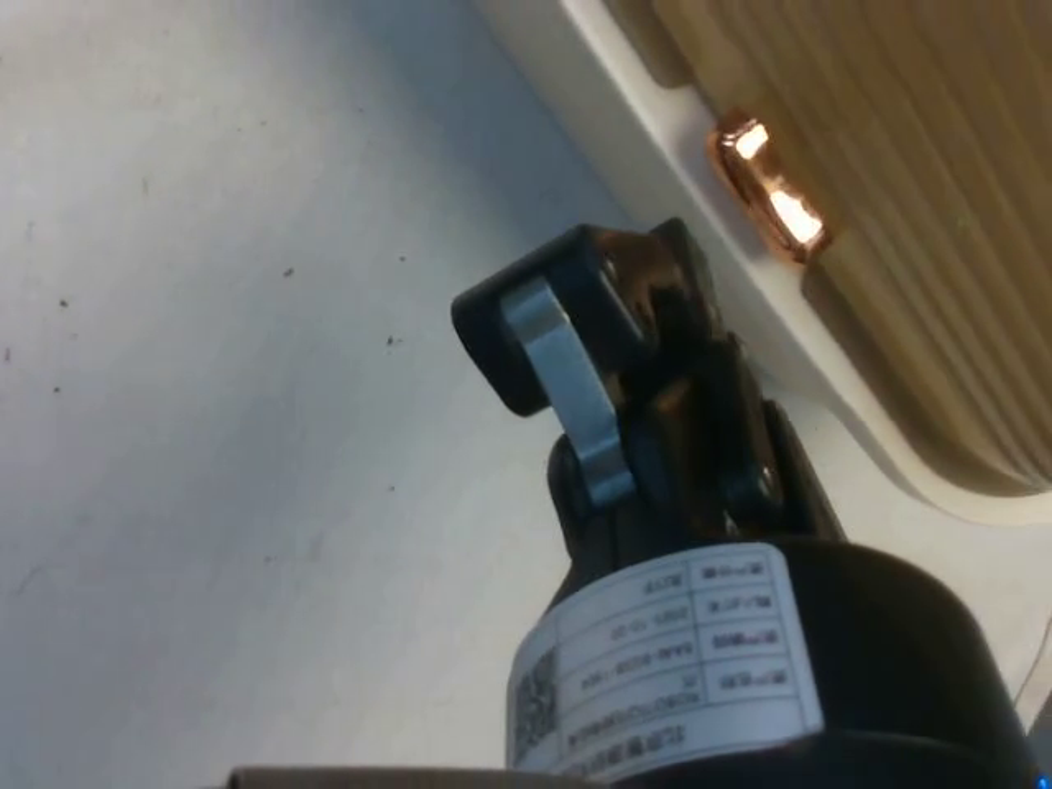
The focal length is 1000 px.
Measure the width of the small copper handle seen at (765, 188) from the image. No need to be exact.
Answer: 1cm
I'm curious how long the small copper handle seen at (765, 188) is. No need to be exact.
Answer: 4cm
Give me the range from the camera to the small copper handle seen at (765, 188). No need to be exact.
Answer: 24cm
